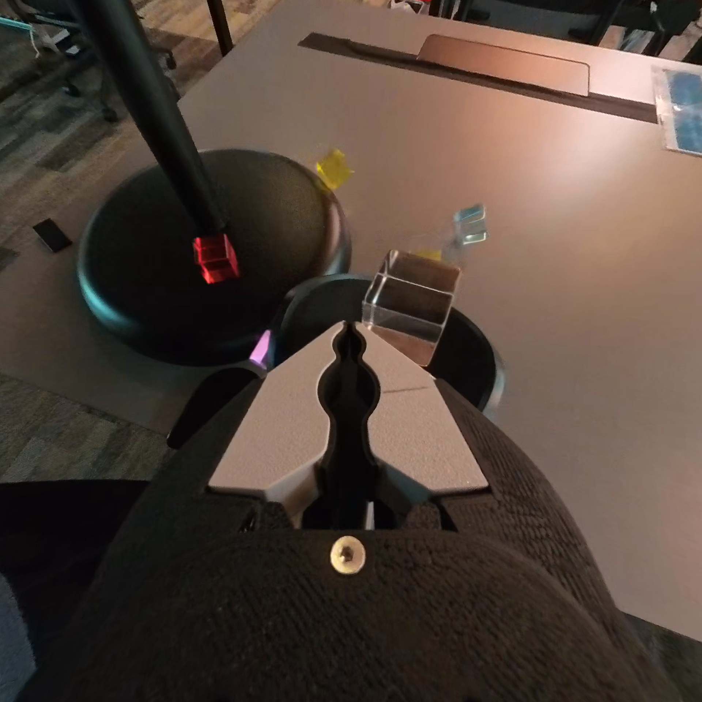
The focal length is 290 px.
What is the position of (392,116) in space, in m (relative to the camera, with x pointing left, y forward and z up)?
(-0.055, 0.390, 0.311)

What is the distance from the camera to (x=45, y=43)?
2038mm

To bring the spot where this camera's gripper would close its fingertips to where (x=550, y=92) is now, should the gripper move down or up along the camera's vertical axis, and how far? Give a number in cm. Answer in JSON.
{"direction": "up", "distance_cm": 35.6}

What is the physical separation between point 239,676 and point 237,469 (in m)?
0.036

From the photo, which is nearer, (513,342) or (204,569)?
(204,569)

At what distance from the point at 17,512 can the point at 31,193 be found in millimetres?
1993

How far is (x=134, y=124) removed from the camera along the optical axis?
171.6cm

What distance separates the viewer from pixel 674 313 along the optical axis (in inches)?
10.76

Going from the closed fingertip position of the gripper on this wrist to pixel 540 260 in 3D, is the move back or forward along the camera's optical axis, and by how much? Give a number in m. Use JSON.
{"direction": "forward", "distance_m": 0.143}

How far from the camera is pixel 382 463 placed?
0.229 ft

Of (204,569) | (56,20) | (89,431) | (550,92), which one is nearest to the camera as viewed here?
(204,569)

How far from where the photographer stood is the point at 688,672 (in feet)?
2.606

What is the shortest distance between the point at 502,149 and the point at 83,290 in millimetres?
473

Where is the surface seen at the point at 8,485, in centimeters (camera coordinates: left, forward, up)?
(35.2, 30.3, -13.9)

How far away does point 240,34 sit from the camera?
2.181 m

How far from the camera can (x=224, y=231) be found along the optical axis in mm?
260

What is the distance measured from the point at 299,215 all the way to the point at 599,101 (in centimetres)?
48.0

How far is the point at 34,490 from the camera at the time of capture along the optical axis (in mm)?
309

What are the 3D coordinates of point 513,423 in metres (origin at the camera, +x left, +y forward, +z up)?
(-0.127, 0.229, -0.057)

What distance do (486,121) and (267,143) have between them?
0.942 feet

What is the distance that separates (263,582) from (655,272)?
41.7 centimetres

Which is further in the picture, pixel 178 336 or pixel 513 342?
pixel 513 342

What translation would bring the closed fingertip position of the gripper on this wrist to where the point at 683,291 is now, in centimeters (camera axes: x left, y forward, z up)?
(-32.1, 13.1, 4.3)

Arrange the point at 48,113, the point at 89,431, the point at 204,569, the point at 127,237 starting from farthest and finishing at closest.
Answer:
the point at 48,113
the point at 89,431
the point at 127,237
the point at 204,569

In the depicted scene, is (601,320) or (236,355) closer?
(236,355)

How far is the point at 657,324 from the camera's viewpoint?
0.881ft

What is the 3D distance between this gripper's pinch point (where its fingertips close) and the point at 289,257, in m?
0.131
